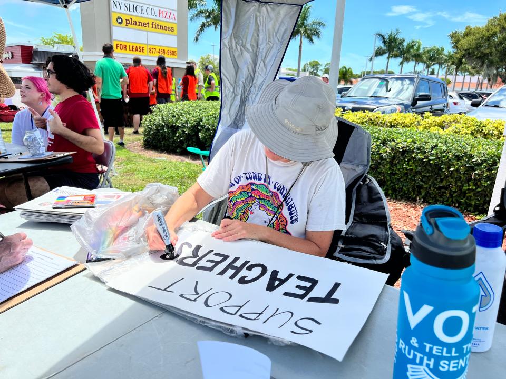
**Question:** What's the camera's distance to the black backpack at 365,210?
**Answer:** Roughly 75.1 in.

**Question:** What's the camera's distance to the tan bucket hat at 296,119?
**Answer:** Roughly 64.8 in.

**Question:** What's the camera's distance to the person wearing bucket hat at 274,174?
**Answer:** Roughly 72.5 in.

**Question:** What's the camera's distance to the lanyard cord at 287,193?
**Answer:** Roughly 71.3 in.

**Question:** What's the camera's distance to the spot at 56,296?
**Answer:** Roughly 53.2 in.

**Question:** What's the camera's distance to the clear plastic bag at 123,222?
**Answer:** Roughly 64.3 in.

